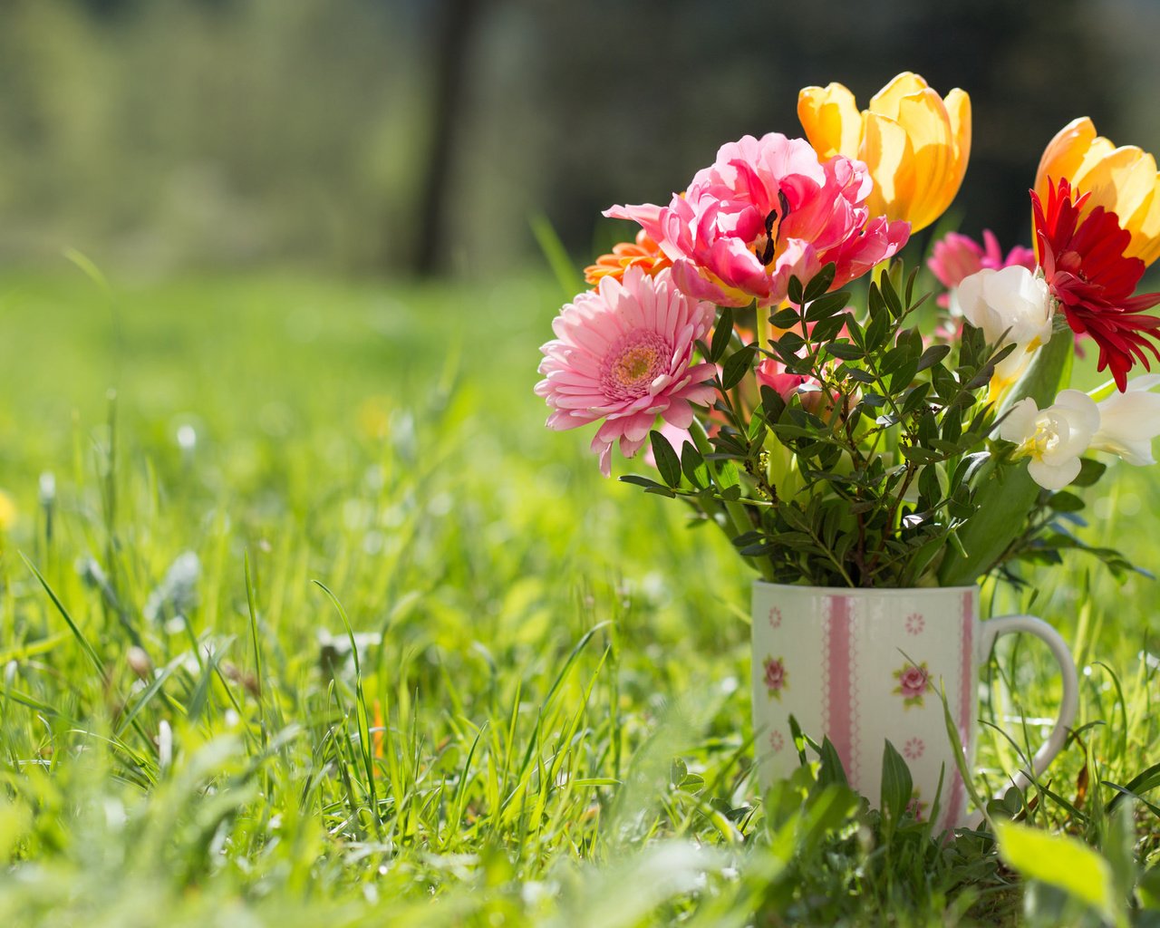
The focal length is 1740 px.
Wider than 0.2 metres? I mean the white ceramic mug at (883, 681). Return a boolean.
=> false
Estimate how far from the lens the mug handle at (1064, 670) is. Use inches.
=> approx. 25.4 inches
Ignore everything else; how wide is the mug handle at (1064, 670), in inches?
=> approx. 1.4 inches
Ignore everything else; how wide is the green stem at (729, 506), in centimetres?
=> approx. 0.6 centimetres
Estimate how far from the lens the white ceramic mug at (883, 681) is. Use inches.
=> approx. 24.6 inches
